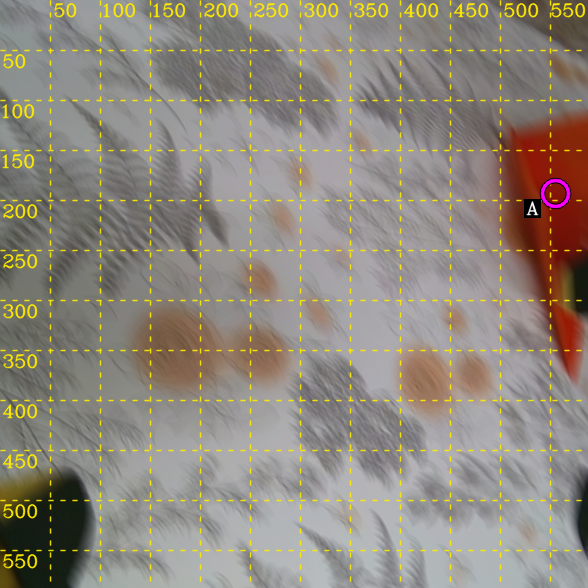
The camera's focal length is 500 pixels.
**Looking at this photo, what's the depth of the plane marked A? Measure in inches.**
15.5 inches or so.

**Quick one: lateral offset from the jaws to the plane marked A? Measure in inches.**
7.2 inches right, approximately.

